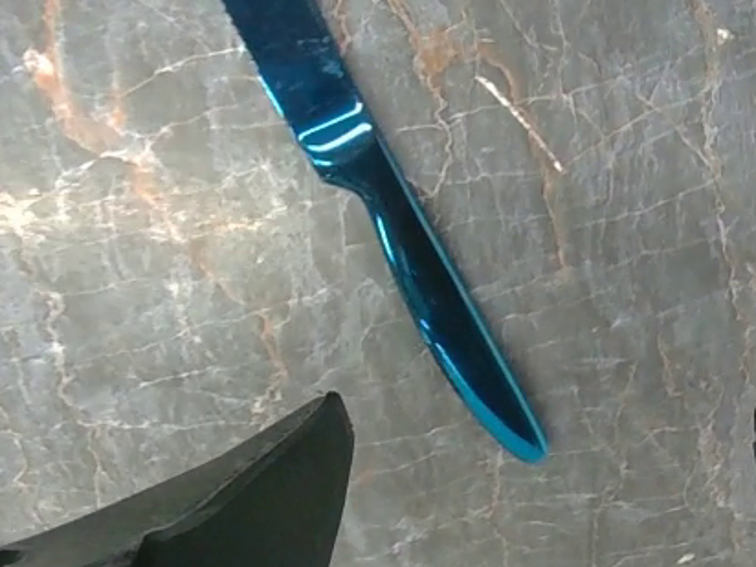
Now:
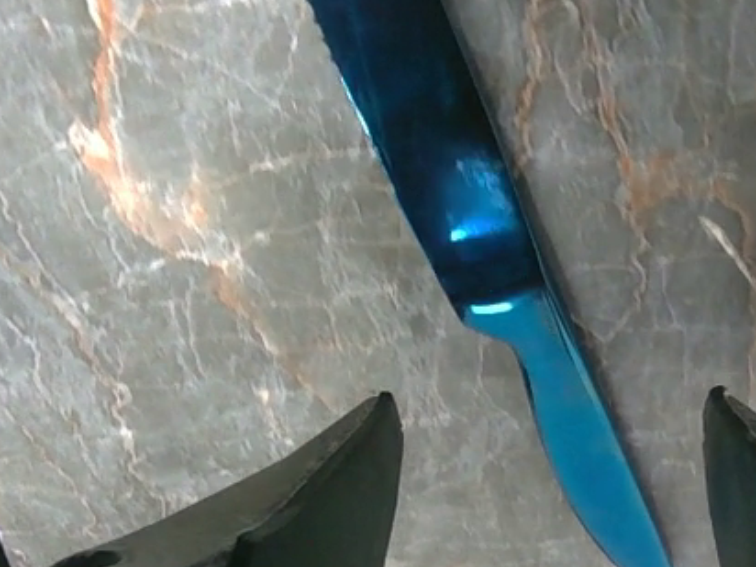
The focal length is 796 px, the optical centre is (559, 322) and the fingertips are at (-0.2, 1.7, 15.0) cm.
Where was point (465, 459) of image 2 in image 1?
[346, 338]
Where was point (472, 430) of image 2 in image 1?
[347, 303]
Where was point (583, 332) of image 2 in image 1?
[416, 188]
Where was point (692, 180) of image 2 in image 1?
[463, 46]
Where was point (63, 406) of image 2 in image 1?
[4, 325]
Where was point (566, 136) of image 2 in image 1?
[370, 22]
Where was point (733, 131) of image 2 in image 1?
[479, 5]
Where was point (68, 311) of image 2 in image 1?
[15, 221]
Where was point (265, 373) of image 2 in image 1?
[174, 265]
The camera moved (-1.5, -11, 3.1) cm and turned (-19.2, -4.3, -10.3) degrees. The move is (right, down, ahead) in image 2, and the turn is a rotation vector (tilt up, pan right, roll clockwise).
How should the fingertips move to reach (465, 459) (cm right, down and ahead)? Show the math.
Same point in image 1: (346, 338)
Lens distortion: small
Corrected for the turn = (346, 338) rotated by (19.2, 4.3, 10.3) degrees = (424, 30)
Parallax in y = 30 - 459 = -429 px
Pixels from centre = 30 - 322 = -292 px
Depth = (focal length * move down - pixels from centre * move ahead) / parallax = (796 * (-11) - (-292) * 3.1) / (-429) = (-8756 - (-905.2)) / (-429) = -7850.8 / (-429) = 18.3 cm
Right of the camera = (x - centre x) * depth / focal length = (465 - 559) * 18.3 / 796 = -2.2 cm
Down from the camera = (y - centre y) * depth / focal length = (459 - 322) * 18.3 / 796 = 3.1 cm
Offset = (right, down, depth) - fingertips = (-2.2, 3.1, 18.3) - (-0.2, 1.7, 15.0) = (-2.0, 1.4, 3.3) cm
Is that point where the fingertips would close? no
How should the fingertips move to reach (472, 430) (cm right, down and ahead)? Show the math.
Same point in image 1: (347, 303)
Lens distortion: small
Corrected for the turn = (347, 303) rotated by (19.2, 4.3, 10.3) degrees = (429, -8)
Parallax in y = -8 - 430 = -438 px
Pixels from centre = -8 - 322 = -330 px
Depth = (focal length * move down - pixels from centre * move ahead) / parallax = (796 * (-11) - (-330) * 3.1) / (-438) = (-8756 - (-1023)) / (-438) = -7733 / (-438) = 17.7 cm
Right of the camera = (x - centre x) * depth / focal length = (472 - 559) * 17.7 / 796 = -1.9 cm
Down from the camera = (y - centre y) * depth / focal length = (430 - 322) * 17.7 / 796 = 2.4 cm
Offset = (right, down, depth) - fingertips = (-1.9, 2.4, 17.7) - (-0.2, 1.7, 15.0) = (-1.7, 0.7, 2.7) cm
Is that point where the fingertips would close? no
